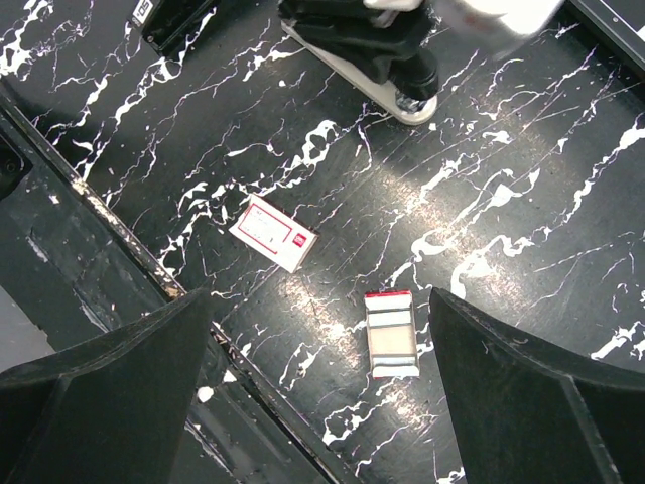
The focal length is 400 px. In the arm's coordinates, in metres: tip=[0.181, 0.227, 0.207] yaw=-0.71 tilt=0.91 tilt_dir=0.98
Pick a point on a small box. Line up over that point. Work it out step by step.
Small box: pixel (390, 310)
Going straight down, the gripper lands at: (355, 276)
Error right in the image: about 0.030 m
Error up in the image: about -0.027 m
Image right, in the arm's axes = (cos(yaw), sin(yaw)) = (cos(-0.71), sin(-0.71)) = (0.758, -0.652)
Image up, in the arm's axes = (-sin(yaw), cos(yaw)) = (0.652, 0.758)
Move = error right * image right + error up * image up = 0.030 * (0.758, -0.652) + (-0.027) * (0.652, 0.758) = (0.005, -0.040) m
New position = tip + move = (0.181, 0.227) + (0.005, -0.040) = (0.186, 0.187) m
Length of the move = sqrt(0.005^2 + (-0.040)^2) = 0.040 m
Lined up before the move (within 0.02 m)? 0.040 >= 0.02, so no
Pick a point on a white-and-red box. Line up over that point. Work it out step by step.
White-and-red box: pixel (263, 227)
Going straight down, the gripper lands at: (355, 276)
Error right in the image: about -0.078 m
Error up in the image: about 0.043 m
Image right, in the arm's axes = (cos(yaw), sin(yaw)) = (cos(-0.71), sin(-0.71)) = (0.758, -0.652)
Image up, in the arm's axes = (-sin(yaw), cos(yaw)) = (0.652, 0.758)
Move = error right * image right + error up * image up = -0.078 * (0.758, -0.652) + 0.043 * (0.652, 0.758) = (-0.031, 0.083) m
New position = tip + move = (0.181, 0.227) + (-0.031, 0.083) = (0.150, 0.310) m
Length of the move = sqrt((-0.031)^2 + 0.083^2) = 0.089 m
Lined up before the move (within 0.02 m)? 0.089 >= 0.02, so no
